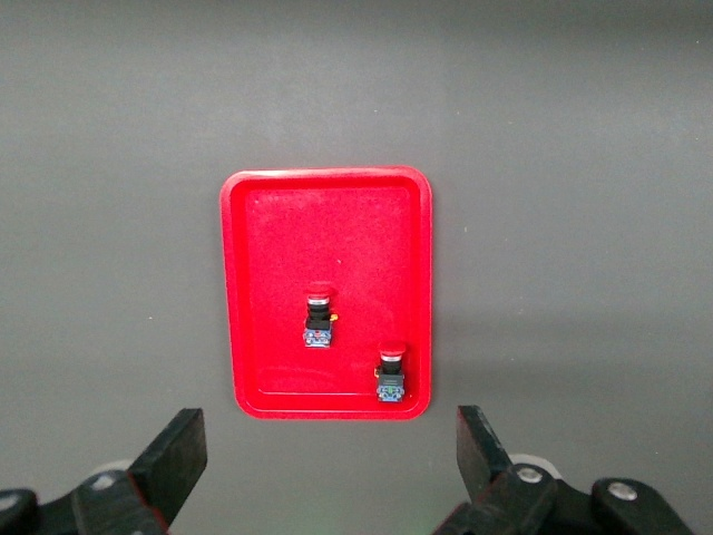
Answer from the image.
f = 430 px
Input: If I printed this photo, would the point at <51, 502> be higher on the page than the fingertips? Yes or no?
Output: no
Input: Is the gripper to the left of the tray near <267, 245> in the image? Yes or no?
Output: no
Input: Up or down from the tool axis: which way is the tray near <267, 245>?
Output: up
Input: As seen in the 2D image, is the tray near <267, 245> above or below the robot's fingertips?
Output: above
